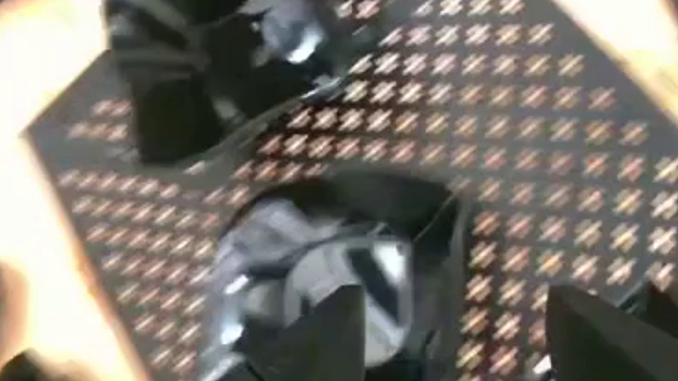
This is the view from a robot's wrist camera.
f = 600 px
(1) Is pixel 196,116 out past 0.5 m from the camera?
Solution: no
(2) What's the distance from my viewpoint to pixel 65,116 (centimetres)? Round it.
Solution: about 29 cm
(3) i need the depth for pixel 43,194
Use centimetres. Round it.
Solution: about 49 cm
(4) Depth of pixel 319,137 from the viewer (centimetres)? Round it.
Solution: about 23 cm
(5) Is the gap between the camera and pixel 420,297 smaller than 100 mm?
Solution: no
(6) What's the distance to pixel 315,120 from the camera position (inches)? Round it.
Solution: about 9 in
